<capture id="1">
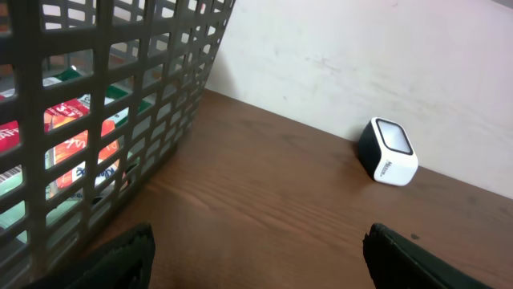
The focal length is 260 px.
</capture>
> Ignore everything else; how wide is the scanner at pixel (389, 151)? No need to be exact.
Approximately 13 cm
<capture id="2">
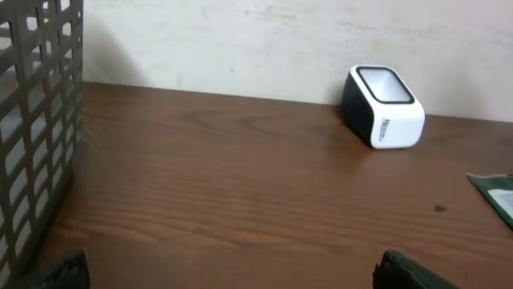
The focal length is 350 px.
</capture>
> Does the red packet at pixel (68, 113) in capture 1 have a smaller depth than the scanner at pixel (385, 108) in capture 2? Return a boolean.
True
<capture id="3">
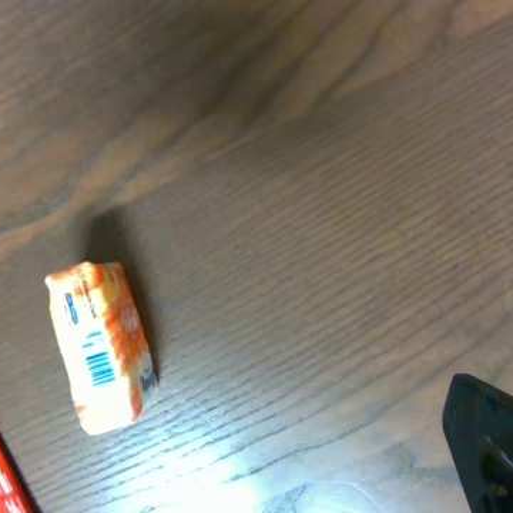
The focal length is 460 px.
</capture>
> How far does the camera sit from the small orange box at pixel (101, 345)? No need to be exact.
Approximately 20 cm
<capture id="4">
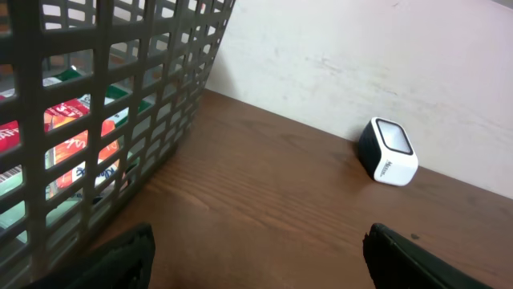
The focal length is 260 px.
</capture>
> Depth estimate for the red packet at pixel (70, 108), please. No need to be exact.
Approximately 29 cm
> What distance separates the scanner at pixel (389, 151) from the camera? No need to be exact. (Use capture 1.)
Approximately 49 cm
